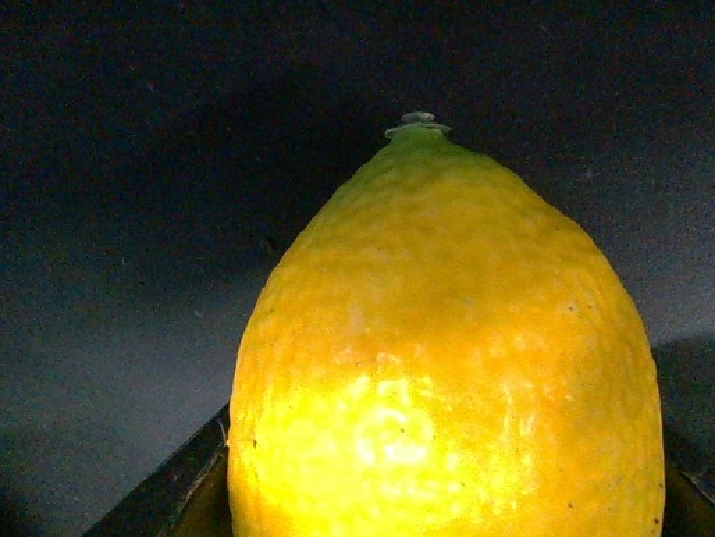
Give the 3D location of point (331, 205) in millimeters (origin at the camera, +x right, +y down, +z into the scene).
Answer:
(-4, -9, 79)

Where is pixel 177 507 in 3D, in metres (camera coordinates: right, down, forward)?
(-0.023, 0.030, 0.069)

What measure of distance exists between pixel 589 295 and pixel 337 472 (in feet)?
0.12

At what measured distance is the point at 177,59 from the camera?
4.67 inches

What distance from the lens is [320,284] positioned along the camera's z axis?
69mm

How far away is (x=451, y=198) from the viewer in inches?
2.71

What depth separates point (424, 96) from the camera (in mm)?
113

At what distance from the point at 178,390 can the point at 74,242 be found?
1.55 inches

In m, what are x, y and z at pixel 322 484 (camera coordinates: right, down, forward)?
(-0.004, 0.025, 0.063)

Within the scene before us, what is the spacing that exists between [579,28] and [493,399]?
84mm

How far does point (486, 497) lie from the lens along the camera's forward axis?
59 mm

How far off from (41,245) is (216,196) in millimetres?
41

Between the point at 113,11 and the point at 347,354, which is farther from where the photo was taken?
the point at 113,11

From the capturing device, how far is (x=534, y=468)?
0.06 m

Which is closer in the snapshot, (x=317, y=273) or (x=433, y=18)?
(x=317, y=273)

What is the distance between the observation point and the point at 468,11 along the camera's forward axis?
11.1 centimetres

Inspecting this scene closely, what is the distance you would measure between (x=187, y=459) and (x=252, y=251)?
52 mm

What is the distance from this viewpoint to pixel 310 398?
64 mm

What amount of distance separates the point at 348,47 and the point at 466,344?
77 millimetres

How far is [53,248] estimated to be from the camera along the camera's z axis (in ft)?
0.41

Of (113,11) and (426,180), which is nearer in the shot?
(426,180)
